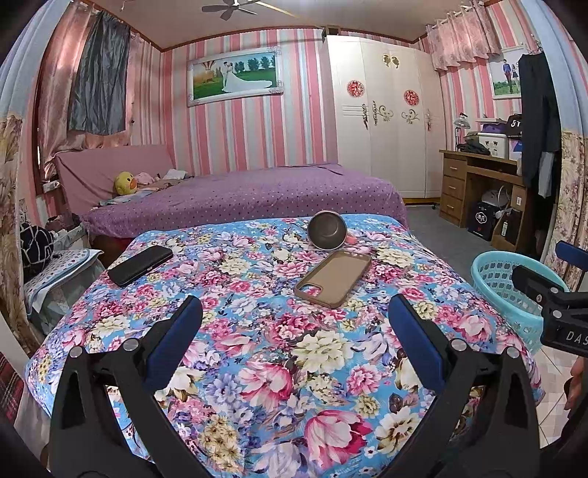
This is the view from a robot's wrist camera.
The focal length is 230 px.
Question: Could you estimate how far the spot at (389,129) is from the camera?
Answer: It's roughly 230.5 cm from the lens.

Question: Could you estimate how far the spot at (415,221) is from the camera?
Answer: It's roughly 204.5 cm from the lens.

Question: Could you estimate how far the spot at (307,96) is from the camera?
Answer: It's roughly 266.8 cm from the lens.

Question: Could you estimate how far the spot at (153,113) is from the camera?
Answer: It's roughly 237.3 cm from the lens.

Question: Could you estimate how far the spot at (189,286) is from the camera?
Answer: It's roughly 35.1 cm from the lens.

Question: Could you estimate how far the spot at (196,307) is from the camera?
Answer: It's roughly 10.3 cm from the lens.

